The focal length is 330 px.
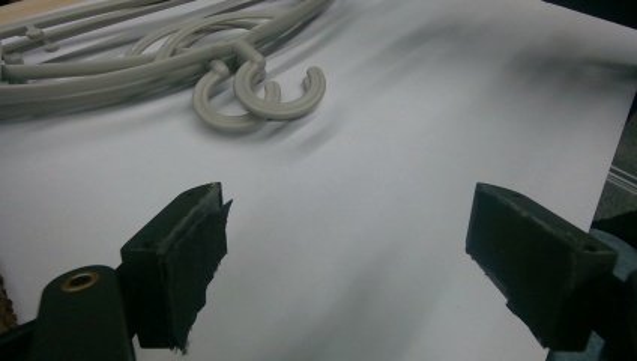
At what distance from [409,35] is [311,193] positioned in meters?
0.23

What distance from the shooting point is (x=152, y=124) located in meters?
0.24

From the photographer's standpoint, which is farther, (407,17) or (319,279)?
(407,17)

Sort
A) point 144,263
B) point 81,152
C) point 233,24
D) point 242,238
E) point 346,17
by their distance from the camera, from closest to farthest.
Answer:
point 144,263 → point 242,238 → point 81,152 → point 233,24 → point 346,17

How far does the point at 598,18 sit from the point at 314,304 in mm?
494

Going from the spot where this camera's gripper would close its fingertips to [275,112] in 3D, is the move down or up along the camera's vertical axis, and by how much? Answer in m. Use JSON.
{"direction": "up", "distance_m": 0.059}

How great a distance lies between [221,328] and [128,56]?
0.742 ft

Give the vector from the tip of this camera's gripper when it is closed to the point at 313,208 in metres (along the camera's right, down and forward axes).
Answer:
(-0.013, 0.010, 0.096)

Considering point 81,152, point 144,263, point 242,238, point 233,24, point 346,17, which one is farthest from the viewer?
point 346,17

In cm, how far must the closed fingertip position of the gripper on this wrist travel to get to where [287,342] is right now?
9.0

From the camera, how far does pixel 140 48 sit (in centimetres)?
27.5

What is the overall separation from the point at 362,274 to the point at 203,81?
18.3 cm

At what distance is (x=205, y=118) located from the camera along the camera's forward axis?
0.774 ft

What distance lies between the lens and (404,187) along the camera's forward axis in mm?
225

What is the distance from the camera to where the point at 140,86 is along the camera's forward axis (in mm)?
257

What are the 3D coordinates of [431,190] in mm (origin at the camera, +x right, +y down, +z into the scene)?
(78, 7, 225)

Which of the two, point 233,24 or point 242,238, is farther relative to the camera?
point 233,24

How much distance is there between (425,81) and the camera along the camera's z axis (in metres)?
0.30

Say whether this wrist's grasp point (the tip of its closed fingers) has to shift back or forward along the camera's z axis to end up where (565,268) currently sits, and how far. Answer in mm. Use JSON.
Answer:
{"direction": "back", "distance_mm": 47}

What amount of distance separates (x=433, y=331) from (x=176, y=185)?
17.6cm

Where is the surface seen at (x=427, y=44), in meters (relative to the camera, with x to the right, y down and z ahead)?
(0.114, -0.143, 0.340)

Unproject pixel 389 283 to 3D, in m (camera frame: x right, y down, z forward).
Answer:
(0.040, 0.058, 0.183)

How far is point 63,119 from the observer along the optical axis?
24.2cm

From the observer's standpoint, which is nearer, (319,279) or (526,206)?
(526,206)

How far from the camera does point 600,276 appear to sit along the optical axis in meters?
0.07

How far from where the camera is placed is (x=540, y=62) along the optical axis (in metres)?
0.33
